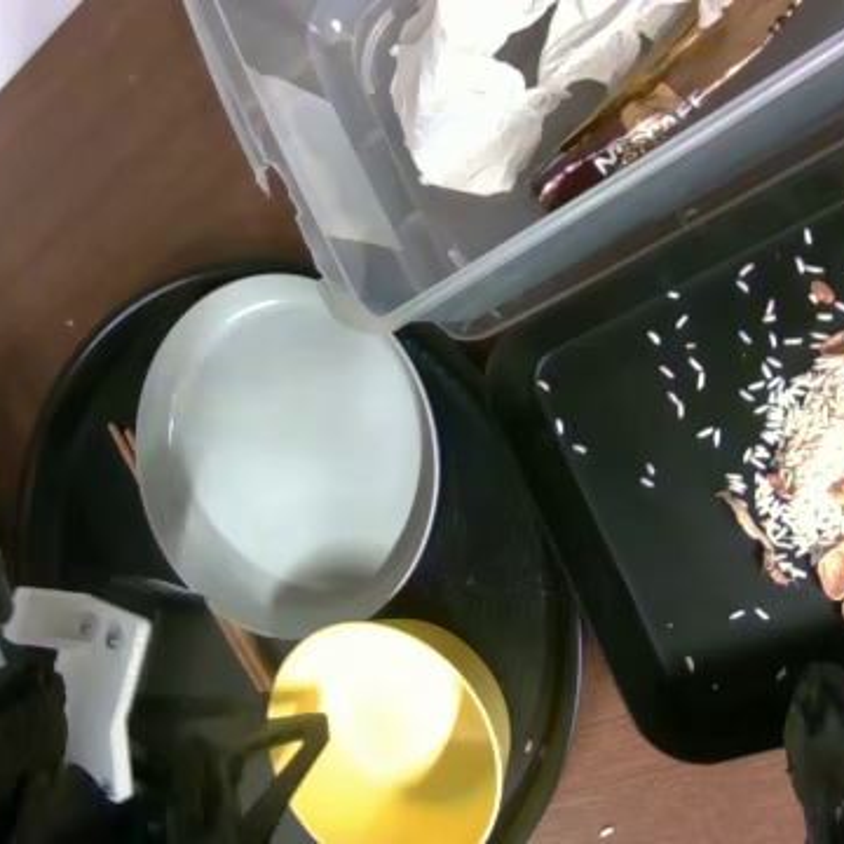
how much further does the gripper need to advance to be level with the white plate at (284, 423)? Around 303 millimeters to go.
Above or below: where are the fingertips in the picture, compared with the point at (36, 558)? The fingertips appear below the point at (36, 558) in the picture.
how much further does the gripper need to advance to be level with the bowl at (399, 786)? Around 200 millimeters to go.
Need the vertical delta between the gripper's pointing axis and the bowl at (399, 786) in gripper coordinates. 257 millimeters down relative to the gripper axis.
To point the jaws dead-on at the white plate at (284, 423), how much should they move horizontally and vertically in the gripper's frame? Move the gripper 77 millimeters left and 102 millimeters down.
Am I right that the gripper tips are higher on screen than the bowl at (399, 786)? Yes.
